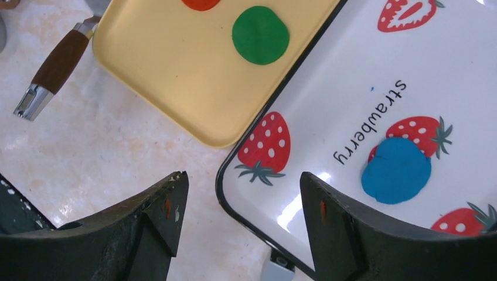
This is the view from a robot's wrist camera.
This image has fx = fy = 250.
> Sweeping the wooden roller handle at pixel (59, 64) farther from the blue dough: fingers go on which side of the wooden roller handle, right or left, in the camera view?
Right
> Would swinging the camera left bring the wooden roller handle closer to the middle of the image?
Yes
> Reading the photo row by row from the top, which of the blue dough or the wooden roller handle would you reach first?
The wooden roller handle
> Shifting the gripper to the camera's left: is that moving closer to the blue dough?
No
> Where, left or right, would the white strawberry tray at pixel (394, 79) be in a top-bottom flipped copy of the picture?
Right
